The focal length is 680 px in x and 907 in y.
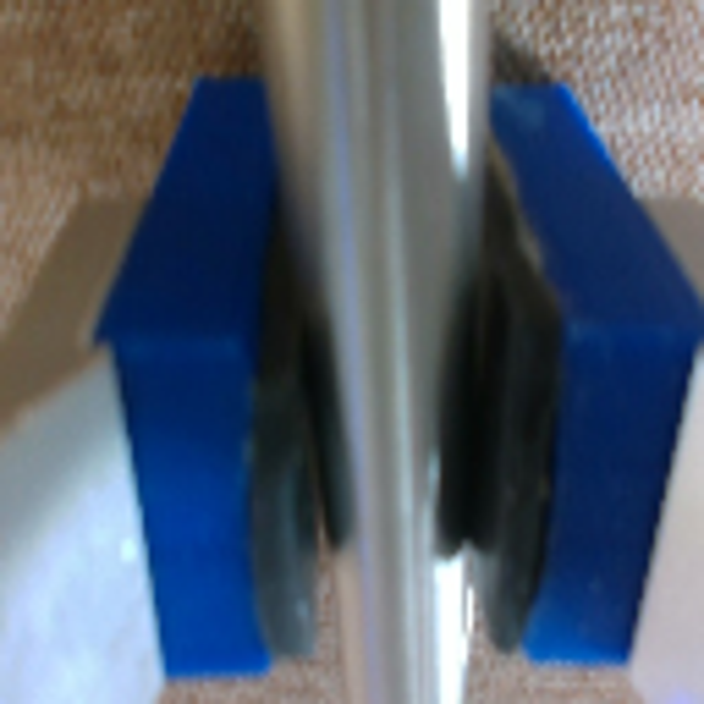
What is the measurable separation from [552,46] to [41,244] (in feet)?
0.19

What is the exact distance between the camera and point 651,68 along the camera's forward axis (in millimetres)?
67

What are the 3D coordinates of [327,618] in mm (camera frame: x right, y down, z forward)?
(-4, 35, 117)

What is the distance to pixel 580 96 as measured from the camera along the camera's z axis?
6.9 cm

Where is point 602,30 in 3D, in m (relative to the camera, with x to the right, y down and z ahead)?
(0.024, -0.023, 0.066)

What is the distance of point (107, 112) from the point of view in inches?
2.84

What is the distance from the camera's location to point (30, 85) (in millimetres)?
71

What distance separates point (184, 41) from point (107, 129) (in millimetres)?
11

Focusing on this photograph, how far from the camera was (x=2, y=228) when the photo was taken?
7.9 cm

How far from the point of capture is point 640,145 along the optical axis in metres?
0.07

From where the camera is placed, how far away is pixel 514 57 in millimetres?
68

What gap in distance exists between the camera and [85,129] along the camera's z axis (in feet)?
0.24

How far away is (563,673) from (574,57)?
0.272ft

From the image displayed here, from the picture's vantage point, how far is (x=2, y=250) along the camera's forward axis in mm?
81

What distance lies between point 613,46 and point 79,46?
0.05 metres

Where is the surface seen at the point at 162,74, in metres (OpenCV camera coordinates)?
(-0.020, -0.021, 0.070)

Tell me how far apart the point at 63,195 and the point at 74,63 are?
1.2 centimetres

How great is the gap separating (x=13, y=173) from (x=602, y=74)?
6.3 cm
